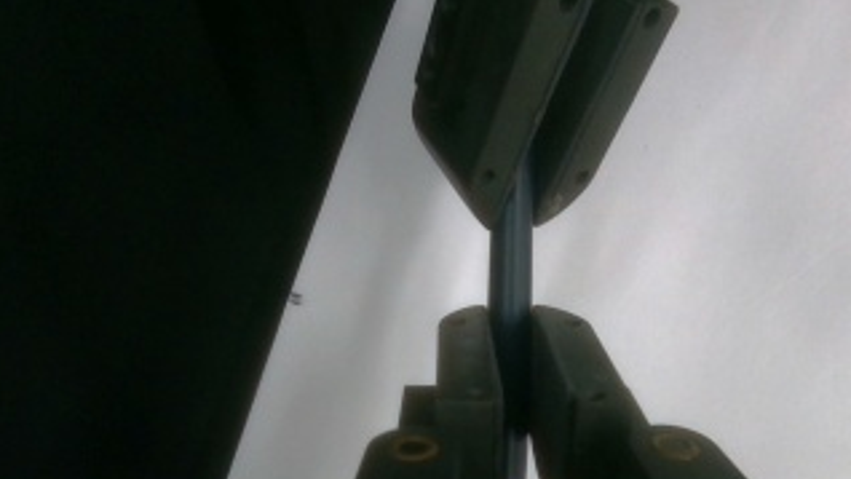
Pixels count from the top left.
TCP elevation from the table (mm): 43
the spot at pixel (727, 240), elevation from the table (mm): 0
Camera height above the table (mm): 152
